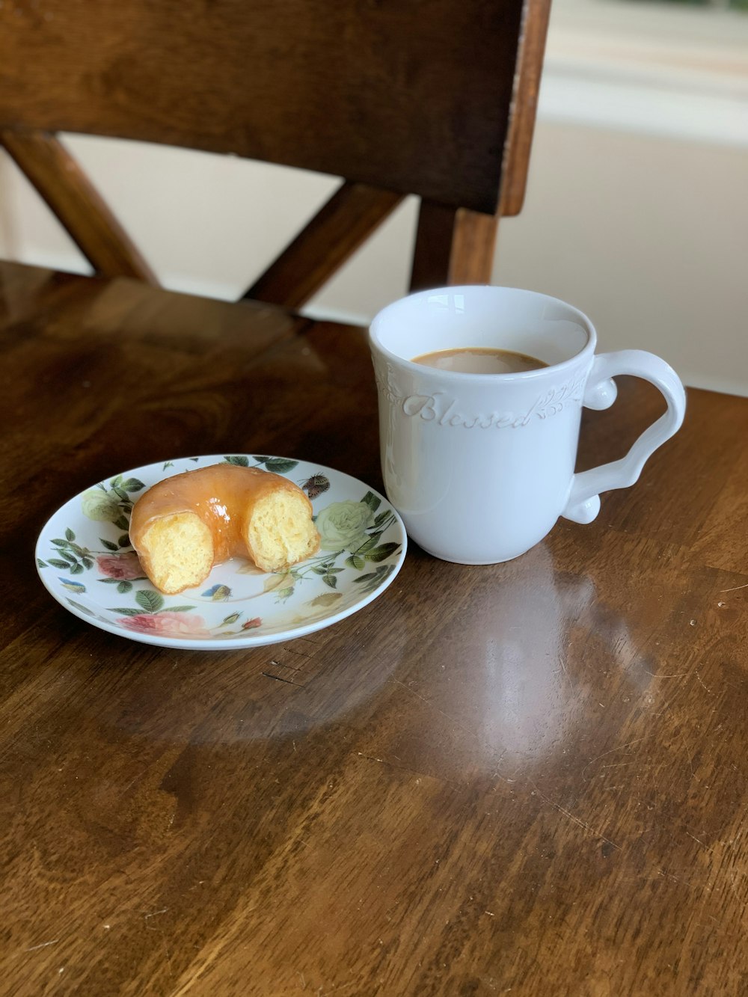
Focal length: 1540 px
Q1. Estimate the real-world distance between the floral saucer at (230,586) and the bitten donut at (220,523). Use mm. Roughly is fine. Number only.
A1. 26

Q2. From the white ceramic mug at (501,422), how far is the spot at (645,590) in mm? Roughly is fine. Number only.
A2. 100

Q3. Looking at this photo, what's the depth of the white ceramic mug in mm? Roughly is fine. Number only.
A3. 624

